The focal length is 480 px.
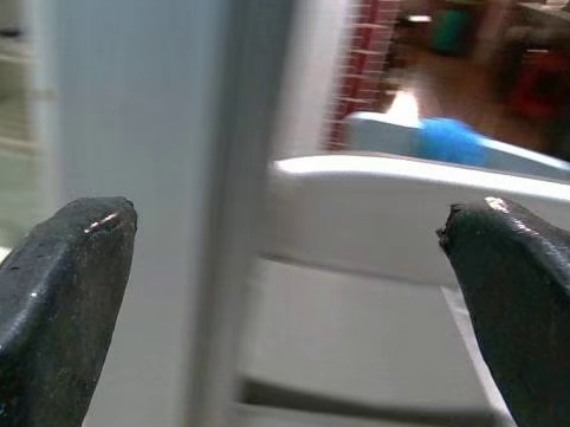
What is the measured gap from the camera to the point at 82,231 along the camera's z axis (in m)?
0.075

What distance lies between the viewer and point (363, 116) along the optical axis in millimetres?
830

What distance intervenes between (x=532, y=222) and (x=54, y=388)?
3.11 inches

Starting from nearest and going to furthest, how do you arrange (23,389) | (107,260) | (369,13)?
(23,389), (107,260), (369,13)

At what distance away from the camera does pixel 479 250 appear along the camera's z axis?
0.092 meters

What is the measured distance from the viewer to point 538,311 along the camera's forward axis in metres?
0.075

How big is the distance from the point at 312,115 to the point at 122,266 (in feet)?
3.179

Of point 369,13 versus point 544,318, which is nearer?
point 544,318

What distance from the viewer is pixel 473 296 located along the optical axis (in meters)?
0.095

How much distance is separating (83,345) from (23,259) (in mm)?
17

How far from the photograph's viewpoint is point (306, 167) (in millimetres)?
351

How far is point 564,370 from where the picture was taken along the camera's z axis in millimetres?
71

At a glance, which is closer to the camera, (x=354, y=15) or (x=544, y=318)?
(x=544, y=318)

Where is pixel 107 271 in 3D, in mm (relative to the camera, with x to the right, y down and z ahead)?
(-31, 10, 82)

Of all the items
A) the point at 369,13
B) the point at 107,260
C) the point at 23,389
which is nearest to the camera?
the point at 23,389

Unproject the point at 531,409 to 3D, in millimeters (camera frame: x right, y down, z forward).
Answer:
(39, 31, 79)

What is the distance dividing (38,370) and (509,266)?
0.074m

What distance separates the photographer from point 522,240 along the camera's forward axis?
8.0cm

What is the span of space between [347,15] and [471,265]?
0.928m

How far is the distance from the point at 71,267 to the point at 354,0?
0.961 m

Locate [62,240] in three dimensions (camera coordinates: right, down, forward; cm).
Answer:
(-3.4, 0.4, 7.1)

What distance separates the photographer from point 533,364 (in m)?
0.077
